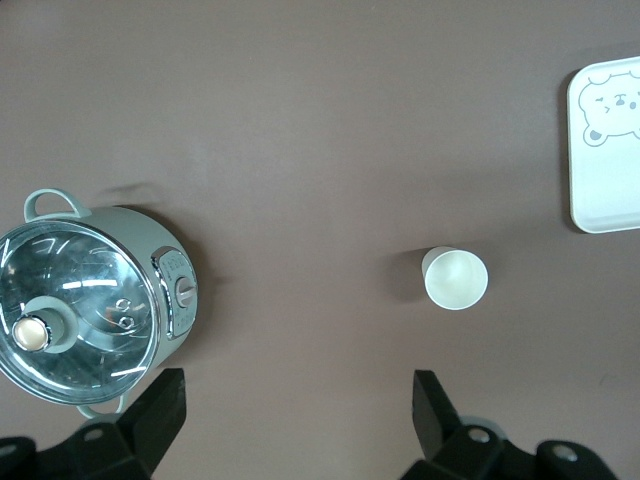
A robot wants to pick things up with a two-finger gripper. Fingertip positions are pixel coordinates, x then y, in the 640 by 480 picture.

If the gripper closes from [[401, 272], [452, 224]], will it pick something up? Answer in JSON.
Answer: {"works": false, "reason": "slips"}

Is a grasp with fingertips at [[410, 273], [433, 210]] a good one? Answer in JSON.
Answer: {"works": false, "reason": "slips"}

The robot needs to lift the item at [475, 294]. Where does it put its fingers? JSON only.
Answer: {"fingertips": [[423, 296], [476, 250]]}

